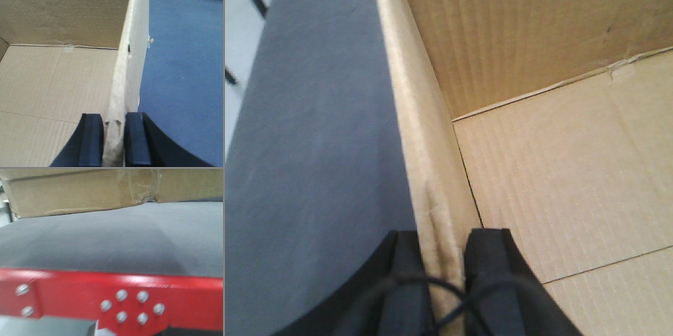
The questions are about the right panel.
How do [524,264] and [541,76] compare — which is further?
[541,76]

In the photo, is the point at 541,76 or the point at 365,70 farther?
the point at 365,70

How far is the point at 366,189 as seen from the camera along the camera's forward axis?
0.48m

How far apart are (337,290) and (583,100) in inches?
11.35

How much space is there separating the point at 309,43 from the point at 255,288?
446 mm

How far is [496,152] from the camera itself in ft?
1.02

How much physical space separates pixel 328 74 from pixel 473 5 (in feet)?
1.58

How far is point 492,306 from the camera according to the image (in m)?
0.08

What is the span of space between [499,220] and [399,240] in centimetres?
20.1

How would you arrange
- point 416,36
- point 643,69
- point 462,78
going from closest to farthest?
1. point 416,36
2. point 462,78
3. point 643,69

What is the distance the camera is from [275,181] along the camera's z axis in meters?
0.53

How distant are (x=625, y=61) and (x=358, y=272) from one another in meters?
0.31

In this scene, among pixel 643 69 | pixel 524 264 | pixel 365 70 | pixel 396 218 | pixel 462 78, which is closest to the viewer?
pixel 524 264

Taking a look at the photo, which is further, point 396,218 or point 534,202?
point 396,218

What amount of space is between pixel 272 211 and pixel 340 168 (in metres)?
0.11

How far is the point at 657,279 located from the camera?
0.27 m

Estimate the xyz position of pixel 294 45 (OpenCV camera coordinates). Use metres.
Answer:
(-0.299, -0.236, 0.681)

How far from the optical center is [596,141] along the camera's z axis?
1.003 feet

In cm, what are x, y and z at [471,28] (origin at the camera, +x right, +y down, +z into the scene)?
(1.5, -8.7, 22.2)

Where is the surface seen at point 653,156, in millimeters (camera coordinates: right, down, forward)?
(166, -9, 297)

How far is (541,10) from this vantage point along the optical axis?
0.742 feet

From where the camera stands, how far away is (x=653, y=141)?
0.30 metres

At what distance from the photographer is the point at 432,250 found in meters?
0.10
